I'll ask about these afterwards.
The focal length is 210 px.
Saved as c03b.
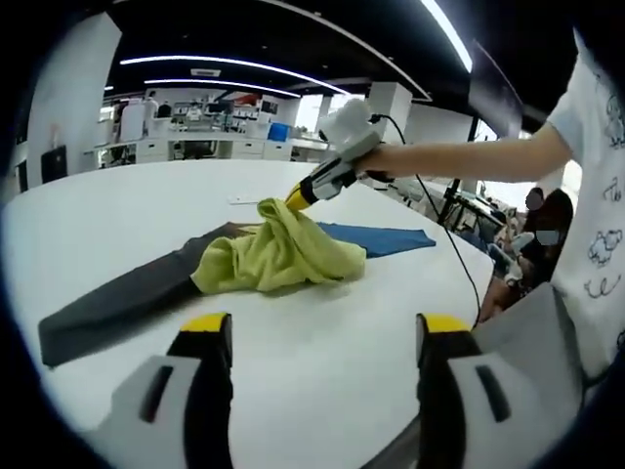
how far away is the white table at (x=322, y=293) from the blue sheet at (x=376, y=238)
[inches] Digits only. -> 10.2
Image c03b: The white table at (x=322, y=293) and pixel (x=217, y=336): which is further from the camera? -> white table at (x=322, y=293)
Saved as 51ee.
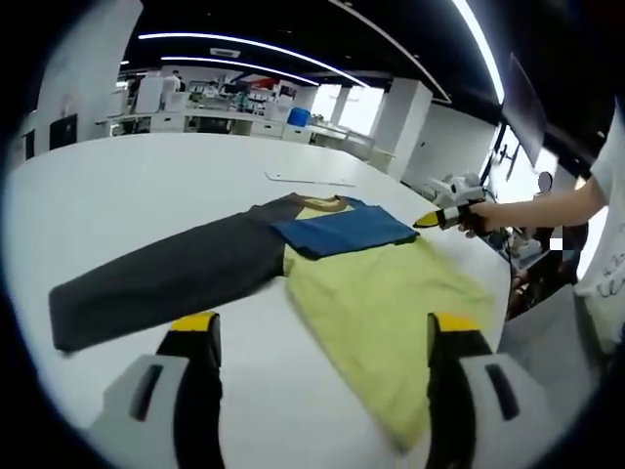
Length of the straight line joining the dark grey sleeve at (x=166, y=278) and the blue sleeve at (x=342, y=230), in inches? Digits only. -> 11.1
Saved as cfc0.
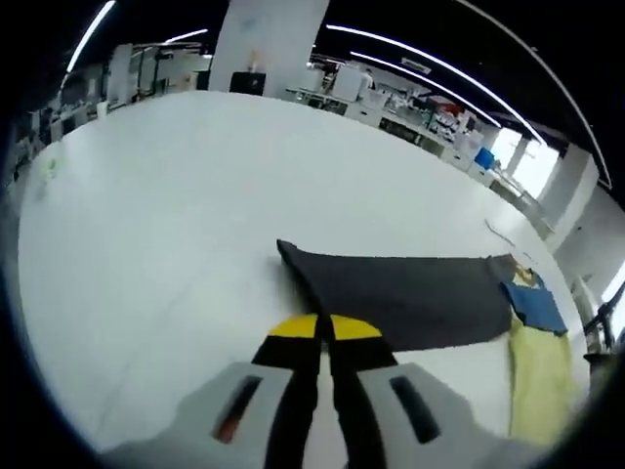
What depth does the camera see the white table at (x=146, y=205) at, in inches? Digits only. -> 7.1
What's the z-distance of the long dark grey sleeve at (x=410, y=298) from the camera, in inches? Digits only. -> 6.8
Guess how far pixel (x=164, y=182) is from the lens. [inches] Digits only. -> 8.6
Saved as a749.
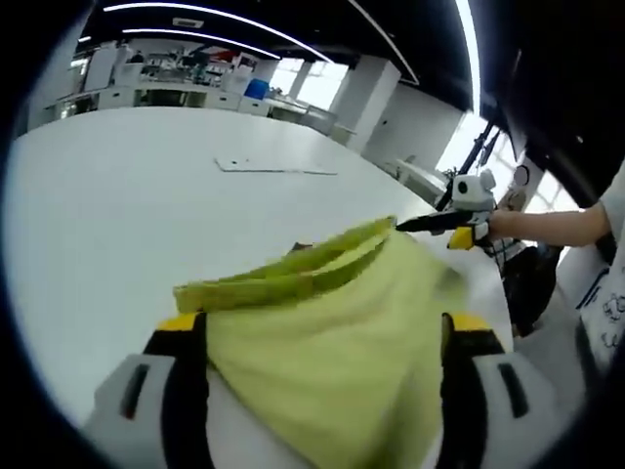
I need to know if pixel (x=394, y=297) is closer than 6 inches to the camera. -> nope
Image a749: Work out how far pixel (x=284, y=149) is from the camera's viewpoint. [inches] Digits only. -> 20.0
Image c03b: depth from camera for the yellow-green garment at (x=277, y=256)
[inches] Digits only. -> 12.0
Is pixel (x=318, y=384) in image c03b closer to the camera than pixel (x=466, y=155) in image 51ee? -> yep
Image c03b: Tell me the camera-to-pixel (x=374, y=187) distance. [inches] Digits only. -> 175.9
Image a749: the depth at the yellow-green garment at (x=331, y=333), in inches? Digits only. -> 5.8
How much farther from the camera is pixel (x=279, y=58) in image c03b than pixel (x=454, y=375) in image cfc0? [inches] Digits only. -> 137.2
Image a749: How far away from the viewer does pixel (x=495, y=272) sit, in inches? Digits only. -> 20.0
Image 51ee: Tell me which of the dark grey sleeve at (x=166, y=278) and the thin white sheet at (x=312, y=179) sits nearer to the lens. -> dark grey sleeve
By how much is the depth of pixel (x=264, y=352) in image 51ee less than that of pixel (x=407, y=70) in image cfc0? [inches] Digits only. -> 174.0
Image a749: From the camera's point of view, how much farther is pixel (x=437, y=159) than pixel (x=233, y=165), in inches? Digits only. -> 146.7
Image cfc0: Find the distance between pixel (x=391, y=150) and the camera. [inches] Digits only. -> 24.1
